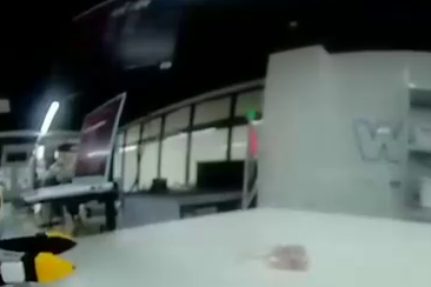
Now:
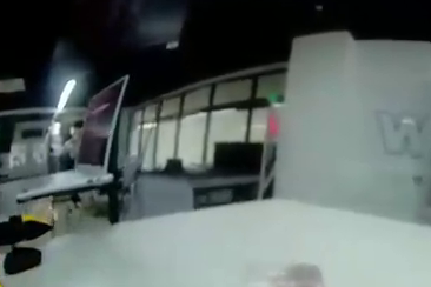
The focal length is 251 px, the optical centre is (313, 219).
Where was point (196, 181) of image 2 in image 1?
[182, 198]
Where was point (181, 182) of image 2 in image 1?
[168, 200]
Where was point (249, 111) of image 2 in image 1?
[228, 129]
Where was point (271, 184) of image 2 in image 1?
[254, 197]
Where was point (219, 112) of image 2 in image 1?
[200, 132]
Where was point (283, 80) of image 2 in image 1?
[260, 97]
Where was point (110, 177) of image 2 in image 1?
[110, 185]
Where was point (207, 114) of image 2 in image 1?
[188, 135]
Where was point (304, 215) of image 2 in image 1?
[288, 219]
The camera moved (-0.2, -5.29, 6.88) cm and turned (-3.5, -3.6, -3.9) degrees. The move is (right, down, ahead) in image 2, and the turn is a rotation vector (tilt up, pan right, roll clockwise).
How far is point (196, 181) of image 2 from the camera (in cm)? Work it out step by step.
Same point in image 1: (182, 198)
Lens distortion: too large to triangulate
Estimated depth: about 208.8 cm
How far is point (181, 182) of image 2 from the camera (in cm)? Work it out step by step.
Same point in image 1: (168, 200)
Lens distortion: too large to triangulate
Estimated depth: about 205.7 cm
